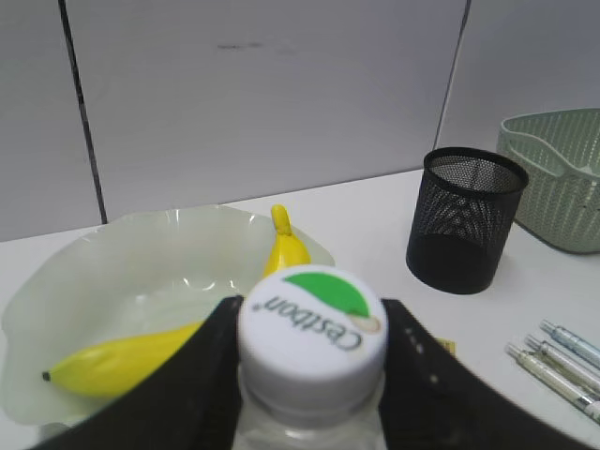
Prompt: Under 56 cm from the camera, the plate at (142, 263)? (Y/N)
Response: Y

Prompt: What distance is the spot at pixel (7, 53) from the camera at?
Response: 35.1 cm

Prompt: How far away does the white cap at (311, 323) sit from the point where this was shot?
Response: 9.3 cm

